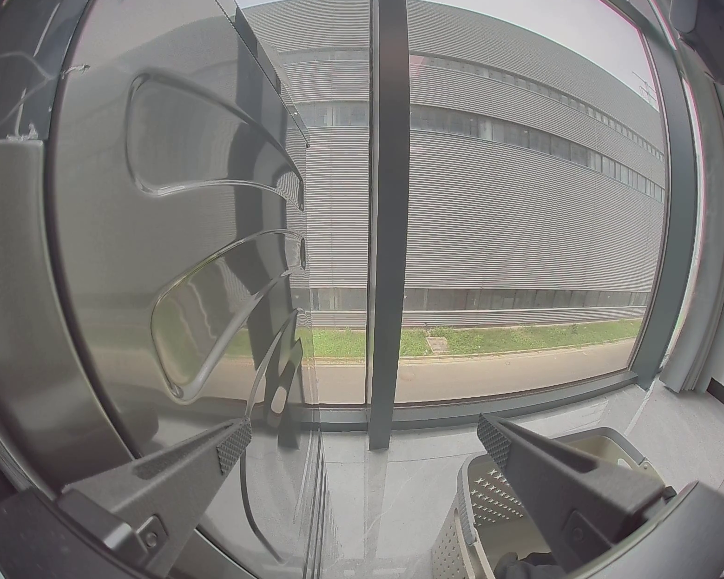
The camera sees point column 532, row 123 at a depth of 57.4 centimeters.
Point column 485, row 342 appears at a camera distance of 79.6 centimeters.
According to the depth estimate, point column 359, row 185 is 61.2 centimeters from the camera.
